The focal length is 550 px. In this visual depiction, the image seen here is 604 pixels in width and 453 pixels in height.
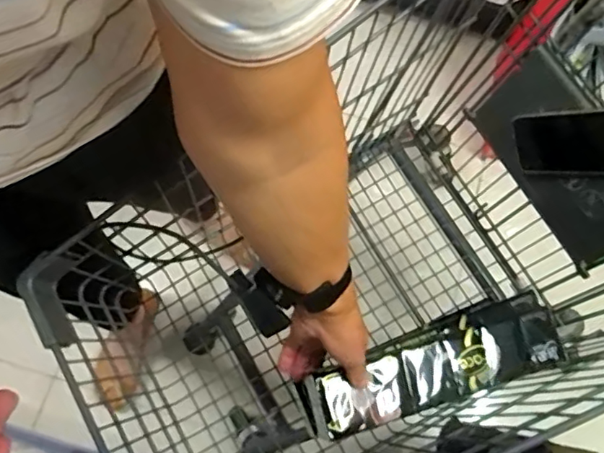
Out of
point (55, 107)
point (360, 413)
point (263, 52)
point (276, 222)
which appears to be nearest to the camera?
point (263, 52)

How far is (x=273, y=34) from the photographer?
226 mm

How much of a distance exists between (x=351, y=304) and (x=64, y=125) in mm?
297

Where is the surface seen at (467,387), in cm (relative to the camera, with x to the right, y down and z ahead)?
(19.4, 18.9, 64.2)

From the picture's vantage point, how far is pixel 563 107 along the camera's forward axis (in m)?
0.672

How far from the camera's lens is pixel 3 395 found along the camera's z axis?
0.299 m

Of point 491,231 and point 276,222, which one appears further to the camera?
point 491,231

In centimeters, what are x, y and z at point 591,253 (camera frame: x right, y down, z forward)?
(37.2, 3.5, 70.5)

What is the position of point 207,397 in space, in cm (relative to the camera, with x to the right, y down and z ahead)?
(-20.7, 37.7, 120.9)

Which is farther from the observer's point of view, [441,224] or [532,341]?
[441,224]

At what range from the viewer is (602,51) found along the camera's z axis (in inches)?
45.48

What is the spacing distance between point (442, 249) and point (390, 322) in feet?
0.488

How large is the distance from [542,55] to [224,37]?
57.2cm

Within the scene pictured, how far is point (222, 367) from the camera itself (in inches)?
48.80

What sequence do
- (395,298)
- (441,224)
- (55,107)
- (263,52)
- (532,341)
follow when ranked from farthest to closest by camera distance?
1. (441,224)
2. (395,298)
3. (532,341)
4. (55,107)
5. (263,52)

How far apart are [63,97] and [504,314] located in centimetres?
57.7

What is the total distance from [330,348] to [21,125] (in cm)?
34.1

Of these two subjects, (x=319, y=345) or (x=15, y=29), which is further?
(x=319, y=345)

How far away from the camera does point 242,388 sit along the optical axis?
123.6 cm

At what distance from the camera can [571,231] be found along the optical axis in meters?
0.719

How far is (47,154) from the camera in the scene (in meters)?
0.370

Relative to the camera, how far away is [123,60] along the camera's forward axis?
366 millimetres

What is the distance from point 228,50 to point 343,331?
35.2 cm
